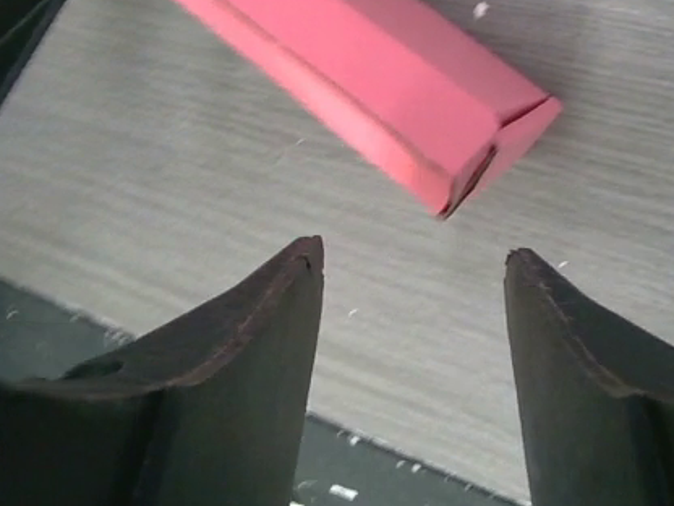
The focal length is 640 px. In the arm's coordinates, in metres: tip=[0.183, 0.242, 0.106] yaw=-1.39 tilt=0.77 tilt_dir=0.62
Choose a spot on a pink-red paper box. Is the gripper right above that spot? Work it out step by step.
Pink-red paper box: pixel (397, 81)
Going straight down, the gripper lands at: (512, 186)
Error right in the image ≈ -0.011 m
Error up in the image ≈ 0.040 m
Image right, in the arm's axes = (cos(yaw), sin(yaw)) = (cos(-1.39), sin(-1.39)) = (0.180, -0.984)
Image up, in the arm's axes = (-sin(yaw), cos(yaw)) = (0.984, 0.180)
Move = error right × image right + error up × image up = -0.011 × (0.180, -0.984) + 0.040 × (0.984, 0.180) = (0.037, 0.018) m
New position = tip + move = (0.183, 0.242) + (0.037, 0.018) = (0.220, 0.260) m
Distance to move = √(0.037² + 0.018²) = 0.041 m
Lined up (within 0.02 m)? 0.041 ≥ 0.02, so no
